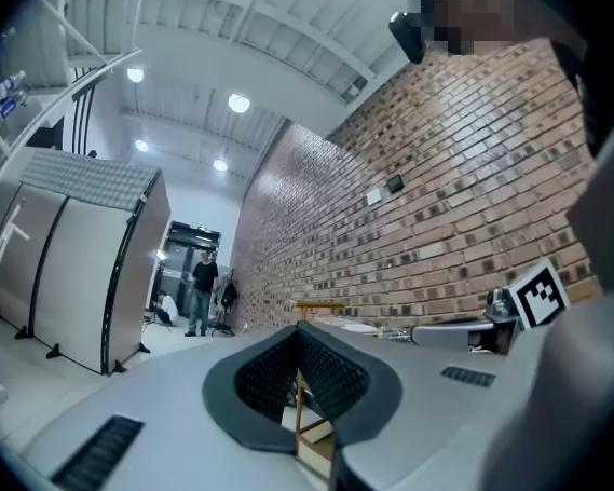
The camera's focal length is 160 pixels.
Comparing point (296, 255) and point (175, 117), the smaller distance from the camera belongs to point (296, 255).
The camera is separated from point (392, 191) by 0.85 metres.
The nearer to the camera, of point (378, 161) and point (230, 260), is point (378, 161).
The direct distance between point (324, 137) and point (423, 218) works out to 1.50 metres.
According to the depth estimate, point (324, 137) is 1.65 metres from the camera.
